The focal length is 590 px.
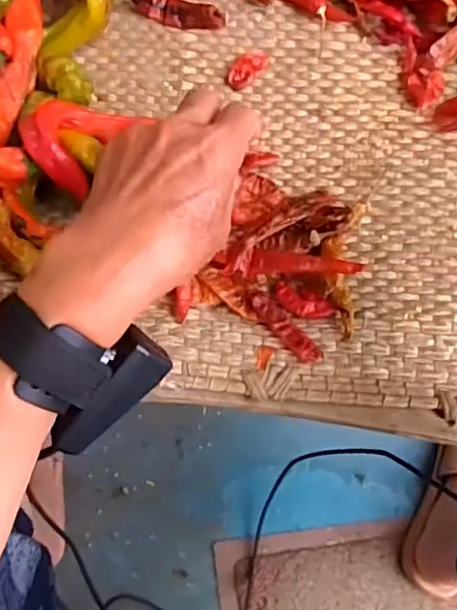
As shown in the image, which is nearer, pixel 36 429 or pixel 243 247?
pixel 36 429

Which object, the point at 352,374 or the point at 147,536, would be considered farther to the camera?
the point at 147,536

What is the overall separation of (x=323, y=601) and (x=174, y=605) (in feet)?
0.577

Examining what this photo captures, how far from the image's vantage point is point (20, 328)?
0.246 m

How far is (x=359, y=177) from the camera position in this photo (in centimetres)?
42.1

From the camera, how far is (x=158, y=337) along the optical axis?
0.357 meters

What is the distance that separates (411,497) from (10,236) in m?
0.580

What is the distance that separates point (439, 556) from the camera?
0.674 m

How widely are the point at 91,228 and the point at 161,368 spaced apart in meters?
0.082

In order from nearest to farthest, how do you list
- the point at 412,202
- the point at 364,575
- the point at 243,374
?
1. the point at 243,374
2. the point at 412,202
3. the point at 364,575

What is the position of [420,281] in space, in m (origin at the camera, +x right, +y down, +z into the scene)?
(0.128, -0.015, 0.402)

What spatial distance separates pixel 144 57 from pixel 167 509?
0.518 metres

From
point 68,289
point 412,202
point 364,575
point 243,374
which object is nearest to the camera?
point 68,289

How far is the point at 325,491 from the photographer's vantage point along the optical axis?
2.398 ft

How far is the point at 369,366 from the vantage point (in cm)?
36.6

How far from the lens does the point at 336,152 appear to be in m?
0.427

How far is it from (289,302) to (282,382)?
0.055m

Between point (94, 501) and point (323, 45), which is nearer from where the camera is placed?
point (323, 45)

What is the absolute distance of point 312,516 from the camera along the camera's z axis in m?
0.723

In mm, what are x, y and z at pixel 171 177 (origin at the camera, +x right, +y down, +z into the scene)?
(-27, -59, 276)

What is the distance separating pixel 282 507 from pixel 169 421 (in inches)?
6.87

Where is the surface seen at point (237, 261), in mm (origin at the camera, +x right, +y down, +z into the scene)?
(5, -27, 378)

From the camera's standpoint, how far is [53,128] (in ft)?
1.178
